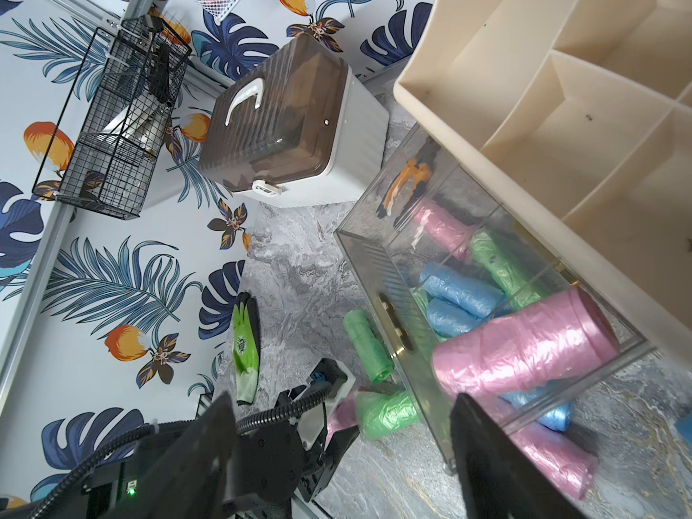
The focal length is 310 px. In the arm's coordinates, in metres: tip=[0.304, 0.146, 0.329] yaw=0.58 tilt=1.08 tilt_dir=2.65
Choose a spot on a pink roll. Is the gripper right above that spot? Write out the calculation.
Pink roll: pixel (554, 340)
Spot straight below the gripper: (495, 401)
Error right in the image ~ 0.039 m
Error up in the image ~ 0.028 m
Image right, in the arm's axes = (cos(yaw), sin(yaw)) = (cos(0.58), sin(0.58)) = (0.836, 0.548)
Image up, in the arm's axes = (-sin(yaw), cos(yaw)) = (-0.548, 0.836)
Move = error right * image right + error up * image up = 0.039 * (0.836, 0.548) + 0.028 * (-0.548, 0.836) = (0.017, 0.045) m
Target = tip + move = (0.304, 0.146) + (0.017, 0.045) = (0.321, 0.191) m
Length of the move = sqrt(0.017**2 + 0.045**2) = 0.048 m
Lined up (within 0.02 m)? 0.048 >= 0.02, so no
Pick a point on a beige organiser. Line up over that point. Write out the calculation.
Beige organiser: pixel (606, 87)
Spot straight below the gripper: (495, 401)
Error right in the image ~ 0.088 m
Error up in the image ~ 0.111 m
Image right, in the arm's axes = (cos(yaw), sin(yaw)) = (cos(0.58), sin(0.58)) = (0.836, 0.548)
Image up, in the arm's axes = (-sin(yaw), cos(yaw)) = (-0.548, 0.836)
Move = error right * image right + error up * image up = 0.088 * (0.836, 0.548) + 0.111 * (-0.548, 0.836) = (0.013, 0.141) m
Target = tip + move = (0.304, 0.146) + (0.013, 0.141) = (0.317, 0.287) m
Length of the move = sqrt(0.013**2 + 0.141**2) = 0.142 m
Already lined up (within 0.02 m)? 0.142 >= 0.02, so no
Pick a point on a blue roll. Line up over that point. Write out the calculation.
Blue roll: pixel (468, 292)
Spot straight below the gripper: (495, 401)
Error right in the image ~ -0.062 m
Error up in the image ~ 0.102 m
Image right, in the arm's axes = (cos(yaw), sin(yaw)) = (cos(0.58), sin(0.58)) = (0.836, 0.548)
Image up, in the arm's axes = (-sin(yaw), cos(yaw)) = (-0.548, 0.836)
Move = error right * image right + error up * image up = -0.062 * (0.836, 0.548) + 0.102 * (-0.548, 0.836) = (-0.108, 0.051) m
Target = tip + move = (0.304, 0.146) + (-0.108, 0.051) = (0.196, 0.197) m
Length of the move = sqrt((-0.108)**2 + 0.051**2) = 0.119 m
Already lined up (within 0.02 m)? 0.119 >= 0.02, so no
